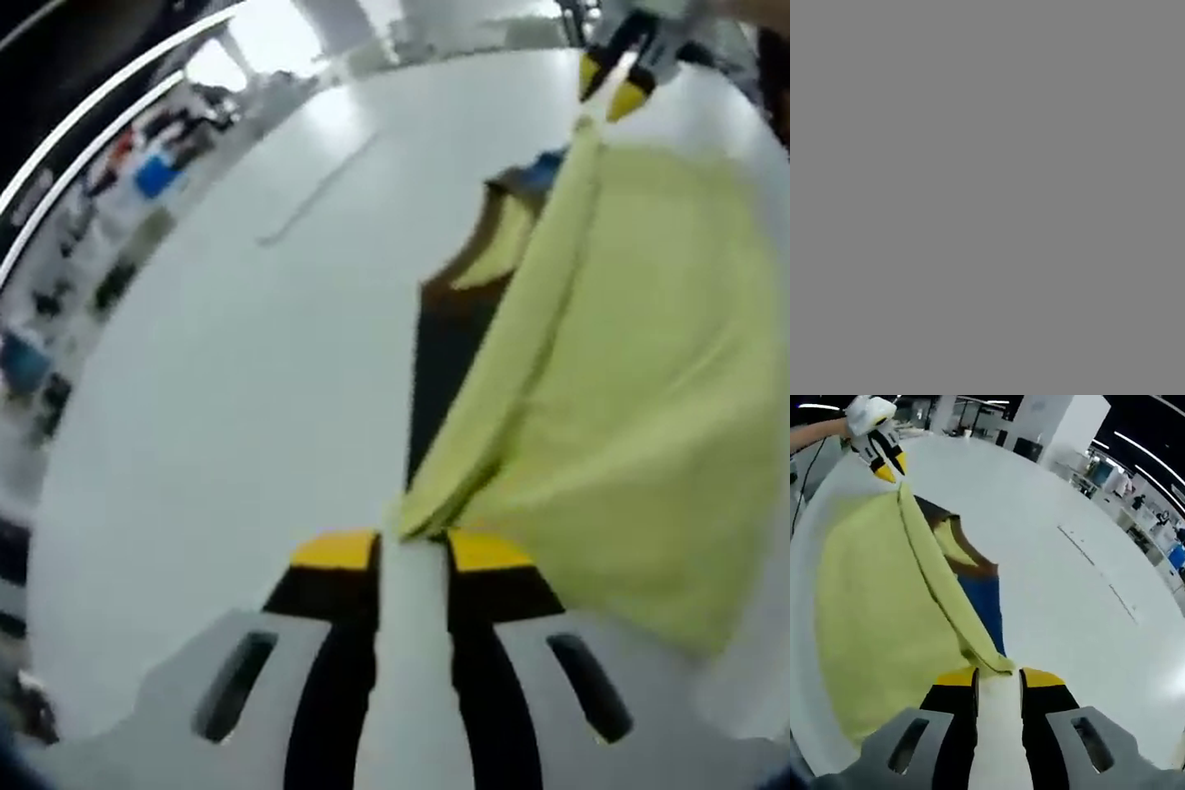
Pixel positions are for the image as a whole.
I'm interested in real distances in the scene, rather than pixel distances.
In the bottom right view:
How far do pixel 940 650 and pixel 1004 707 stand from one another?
0.258ft

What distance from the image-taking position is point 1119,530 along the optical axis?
0.602m

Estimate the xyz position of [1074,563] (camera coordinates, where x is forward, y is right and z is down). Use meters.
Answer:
(0.296, 0.162, -0.056)

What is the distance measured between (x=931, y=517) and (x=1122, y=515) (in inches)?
93.67

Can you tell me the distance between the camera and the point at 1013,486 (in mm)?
448

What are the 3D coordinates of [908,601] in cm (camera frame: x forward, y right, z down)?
(16.8, -8.2, 1.0)

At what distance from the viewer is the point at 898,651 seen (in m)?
0.136

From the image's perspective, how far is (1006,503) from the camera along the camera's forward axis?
36.3cm

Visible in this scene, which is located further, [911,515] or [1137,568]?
[1137,568]

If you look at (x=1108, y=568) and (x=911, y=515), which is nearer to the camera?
(x=911, y=515)

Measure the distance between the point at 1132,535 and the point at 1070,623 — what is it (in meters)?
4.672

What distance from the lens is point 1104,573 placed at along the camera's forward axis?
12.39 inches

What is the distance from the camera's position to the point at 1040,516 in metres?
0.371

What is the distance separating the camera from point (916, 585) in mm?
181

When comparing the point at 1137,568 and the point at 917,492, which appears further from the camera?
the point at 1137,568

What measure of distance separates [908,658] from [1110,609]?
12.30 inches

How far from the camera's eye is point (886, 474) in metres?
0.224
